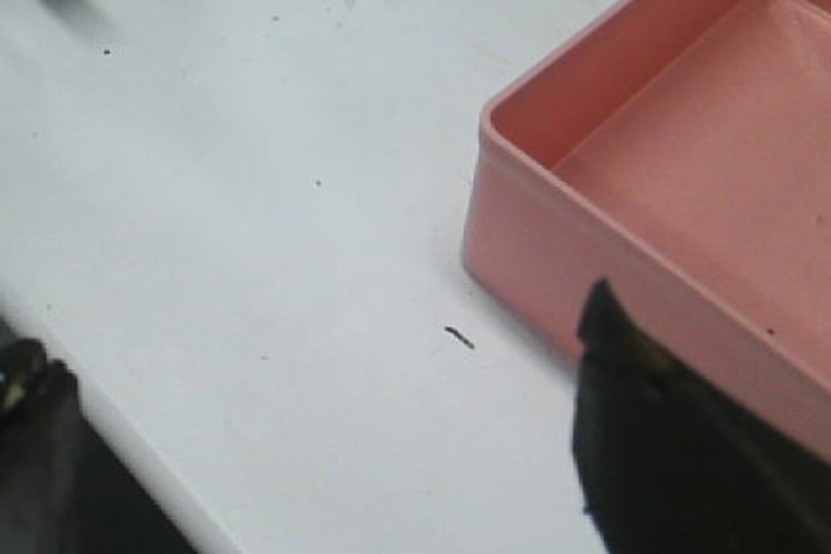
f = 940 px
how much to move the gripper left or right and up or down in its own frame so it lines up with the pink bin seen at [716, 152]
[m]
right 0.208 and down 0.107
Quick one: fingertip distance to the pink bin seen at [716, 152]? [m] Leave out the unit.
0.430
